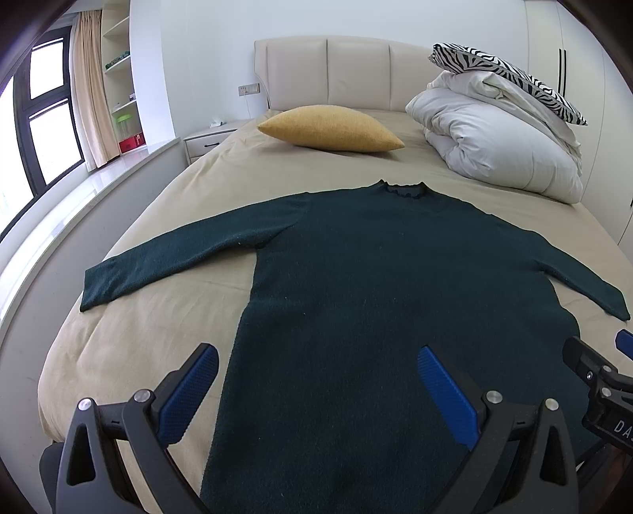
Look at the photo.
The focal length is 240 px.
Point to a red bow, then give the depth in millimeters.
Not in the image
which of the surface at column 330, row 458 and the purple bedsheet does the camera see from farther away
Not in view
Is there a mustard yellow cushion in view? True or false?
True
Depth of the surface at column 328, row 363 from the viewer? A rough figure will do.
~204 mm
Locate the folded white duvet with one point.
column 499, row 138
Camera-to-white nightstand range? A rough figure will do.
~1390 mm
Quick one: depth of the surface at column 512, row 173? A rough figure will do.
~483 mm
At which pixel can you see the dark green sweater, and how far away, in millimeters?
column 356, row 277, 281 mm
